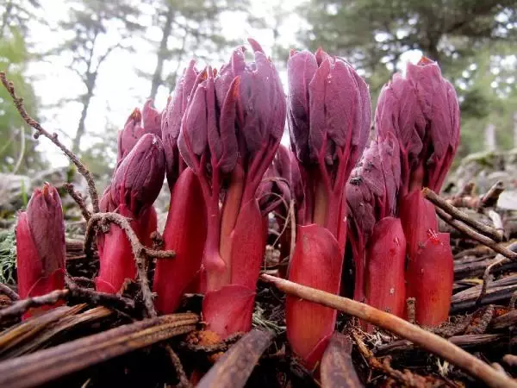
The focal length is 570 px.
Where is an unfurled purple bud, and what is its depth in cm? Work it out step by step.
Position in the image: (420, 124)
Opposite edges: (412, 64), (427, 186)
Size in the image = sqrt((427 - 412)**2 + (186 - 64)**2) = 123 px
True size ~ 5.9 cm
Distance from the camera = focal length * true size / size in the image = 570 * 5.9 / 123 = 27.3 cm
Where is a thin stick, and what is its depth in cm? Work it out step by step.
Position in the image: (136, 252)
Opposite edges: (99, 213), (156, 316)
Size in the image = sqrt((156 - 99)**2 + (316 - 213)**2) = 118 px
True size ~ 4.5 cm
Distance from the camera = focal length * true size / size in the image = 570 * 4.5 / 118 = 21.7 cm
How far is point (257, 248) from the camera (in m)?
0.23
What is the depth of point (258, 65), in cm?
22.8
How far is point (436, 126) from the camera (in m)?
0.27
